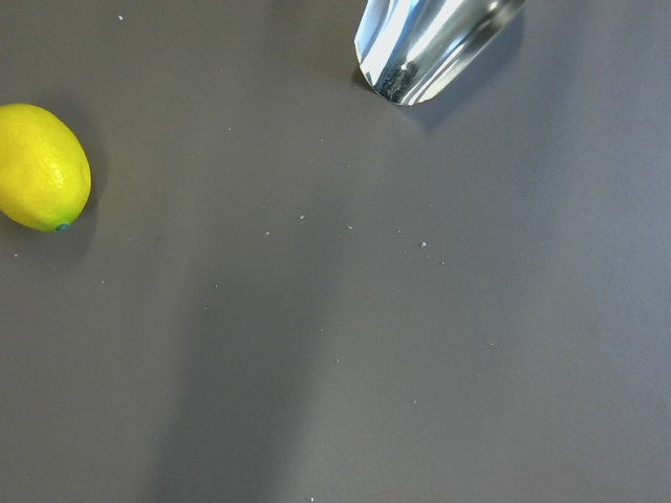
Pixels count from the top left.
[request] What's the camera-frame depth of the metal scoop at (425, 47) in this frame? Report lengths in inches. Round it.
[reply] 13 inches
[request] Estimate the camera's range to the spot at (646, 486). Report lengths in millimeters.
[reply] 319 millimeters
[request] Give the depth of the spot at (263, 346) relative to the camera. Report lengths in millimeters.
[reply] 341 millimeters
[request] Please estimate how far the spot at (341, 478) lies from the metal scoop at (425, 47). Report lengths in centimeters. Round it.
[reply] 30 centimeters
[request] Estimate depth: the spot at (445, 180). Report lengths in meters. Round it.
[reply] 0.34 meters
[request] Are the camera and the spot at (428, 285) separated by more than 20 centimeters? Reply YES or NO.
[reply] YES
